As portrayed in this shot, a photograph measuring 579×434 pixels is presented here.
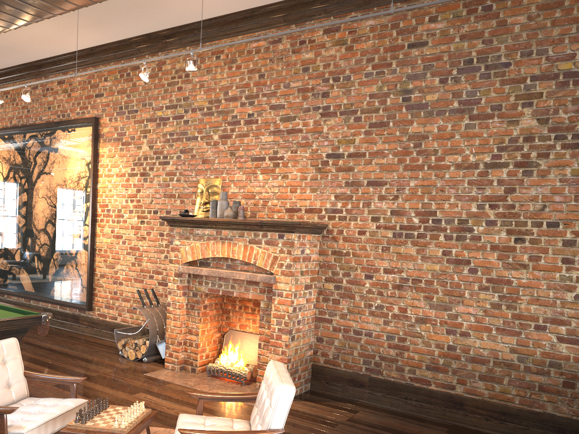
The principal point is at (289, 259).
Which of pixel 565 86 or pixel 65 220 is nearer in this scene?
pixel 565 86

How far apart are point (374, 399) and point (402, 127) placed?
9.38ft

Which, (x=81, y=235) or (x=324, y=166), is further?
(x=81, y=235)

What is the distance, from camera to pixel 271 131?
19.7 ft

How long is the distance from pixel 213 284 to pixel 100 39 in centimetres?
408

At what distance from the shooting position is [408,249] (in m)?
5.13

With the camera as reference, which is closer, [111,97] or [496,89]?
[496,89]

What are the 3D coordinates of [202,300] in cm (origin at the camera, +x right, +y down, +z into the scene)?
(-106, 50, 608)

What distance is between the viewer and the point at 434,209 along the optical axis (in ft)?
16.3

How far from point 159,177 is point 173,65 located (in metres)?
1.54

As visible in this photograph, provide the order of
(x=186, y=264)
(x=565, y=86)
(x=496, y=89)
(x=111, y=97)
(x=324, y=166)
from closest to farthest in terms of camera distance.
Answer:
(x=565, y=86) → (x=496, y=89) → (x=324, y=166) → (x=186, y=264) → (x=111, y=97)

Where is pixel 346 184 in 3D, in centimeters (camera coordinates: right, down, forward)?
(62, -83, 549)

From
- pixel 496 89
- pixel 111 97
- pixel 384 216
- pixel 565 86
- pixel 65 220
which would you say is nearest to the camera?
pixel 565 86

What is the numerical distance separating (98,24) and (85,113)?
165cm

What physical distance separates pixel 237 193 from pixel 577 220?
373 cm

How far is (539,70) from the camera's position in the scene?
14.7 feet

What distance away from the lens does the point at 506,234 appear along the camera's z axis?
4626 mm

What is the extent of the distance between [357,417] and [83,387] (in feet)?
9.56

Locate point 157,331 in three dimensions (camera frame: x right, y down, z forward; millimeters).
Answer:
(-1865, 1012, 7084)

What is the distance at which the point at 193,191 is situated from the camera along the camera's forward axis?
22.0 ft

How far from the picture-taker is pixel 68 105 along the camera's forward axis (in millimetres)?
8138

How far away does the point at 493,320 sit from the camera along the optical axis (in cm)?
470

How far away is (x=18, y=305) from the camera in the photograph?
353 inches
